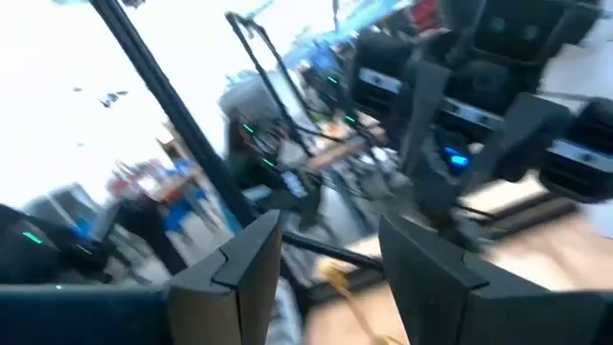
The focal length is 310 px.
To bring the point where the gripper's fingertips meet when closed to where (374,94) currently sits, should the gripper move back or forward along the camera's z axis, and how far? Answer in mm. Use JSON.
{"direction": "forward", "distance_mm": 145}

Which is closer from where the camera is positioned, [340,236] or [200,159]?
[200,159]

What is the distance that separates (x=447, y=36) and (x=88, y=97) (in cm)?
439.0

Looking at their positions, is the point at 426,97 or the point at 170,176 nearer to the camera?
the point at 426,97

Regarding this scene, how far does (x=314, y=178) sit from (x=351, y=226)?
30.25 inches

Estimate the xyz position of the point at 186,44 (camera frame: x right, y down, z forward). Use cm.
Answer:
(-133.8, -142.5, 348.7)

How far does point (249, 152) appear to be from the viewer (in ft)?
7.222

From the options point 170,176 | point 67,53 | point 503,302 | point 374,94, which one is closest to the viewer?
point 503,302

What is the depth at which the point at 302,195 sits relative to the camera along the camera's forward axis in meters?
2.087

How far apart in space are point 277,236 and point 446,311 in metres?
0.047

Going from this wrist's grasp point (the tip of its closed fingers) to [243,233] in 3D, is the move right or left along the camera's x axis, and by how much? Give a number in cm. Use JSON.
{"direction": "left", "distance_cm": 2.7}

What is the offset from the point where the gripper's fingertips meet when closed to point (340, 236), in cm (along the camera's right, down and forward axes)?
(28.4, 52.1, 246.1)

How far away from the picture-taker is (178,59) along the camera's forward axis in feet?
11.613

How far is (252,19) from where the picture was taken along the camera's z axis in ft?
6.834

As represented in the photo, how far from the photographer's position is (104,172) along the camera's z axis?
4104 mm

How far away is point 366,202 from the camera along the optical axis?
2.289 metres

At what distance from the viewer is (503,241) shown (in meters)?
0.595

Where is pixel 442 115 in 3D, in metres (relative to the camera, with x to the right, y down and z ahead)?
(0.097, -0.039, 0.217)

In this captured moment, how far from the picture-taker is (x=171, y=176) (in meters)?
4.548

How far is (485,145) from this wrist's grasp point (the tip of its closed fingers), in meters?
0.137

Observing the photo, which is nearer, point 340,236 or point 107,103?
point 340,236

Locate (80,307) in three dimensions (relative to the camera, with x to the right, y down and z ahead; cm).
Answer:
(-2.5, 1.5, 3.4)

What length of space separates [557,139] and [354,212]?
5.975 ft

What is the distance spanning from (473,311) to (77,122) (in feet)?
15.215

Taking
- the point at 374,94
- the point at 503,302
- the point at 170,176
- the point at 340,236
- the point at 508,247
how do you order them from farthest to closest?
the point at 170,176, the point at 340,236, the point at 508,247, the point at 374,94, the point at 503,302

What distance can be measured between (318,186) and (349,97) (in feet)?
6.052

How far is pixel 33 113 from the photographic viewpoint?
351.2 cm
